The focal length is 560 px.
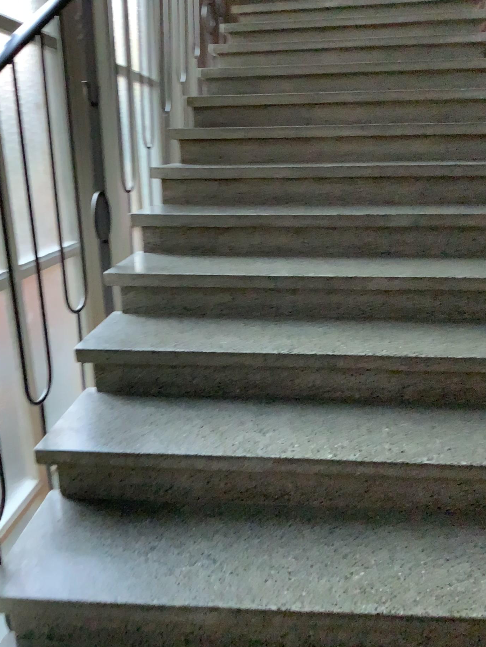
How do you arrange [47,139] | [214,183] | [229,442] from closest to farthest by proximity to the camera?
[229,442], [214,183], [47,139]

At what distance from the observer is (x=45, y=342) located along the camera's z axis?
1.66 metres

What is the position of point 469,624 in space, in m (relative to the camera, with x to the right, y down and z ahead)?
(0.46, 0.61, 1.14)

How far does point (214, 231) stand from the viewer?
215 centimetres

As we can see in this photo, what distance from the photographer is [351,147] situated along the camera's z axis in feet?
8.31

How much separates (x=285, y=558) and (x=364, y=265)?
1063mm

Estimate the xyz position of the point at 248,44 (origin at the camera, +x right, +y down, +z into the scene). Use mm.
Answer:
(34, -1765, 3517)

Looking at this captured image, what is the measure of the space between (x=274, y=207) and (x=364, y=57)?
156 centimetres

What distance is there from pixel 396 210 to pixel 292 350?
80 centimetres

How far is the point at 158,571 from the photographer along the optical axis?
1229mm

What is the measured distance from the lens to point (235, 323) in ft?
6.12

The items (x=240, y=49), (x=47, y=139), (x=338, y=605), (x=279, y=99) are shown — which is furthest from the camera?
(x=240, y=49)

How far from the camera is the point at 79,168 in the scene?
8.40ft

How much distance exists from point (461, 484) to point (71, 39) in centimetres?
236

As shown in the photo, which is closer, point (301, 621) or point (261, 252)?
point (301, 621)

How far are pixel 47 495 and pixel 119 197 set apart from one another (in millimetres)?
1306

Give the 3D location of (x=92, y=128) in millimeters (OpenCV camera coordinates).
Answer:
(-646, -837, 2394)

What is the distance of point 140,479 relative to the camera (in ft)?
4.73

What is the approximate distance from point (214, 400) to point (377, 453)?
52cm

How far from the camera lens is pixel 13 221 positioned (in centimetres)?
247

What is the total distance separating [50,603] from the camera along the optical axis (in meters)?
1.17

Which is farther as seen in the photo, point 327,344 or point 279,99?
point 279,99

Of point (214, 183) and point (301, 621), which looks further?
point (214, 183)
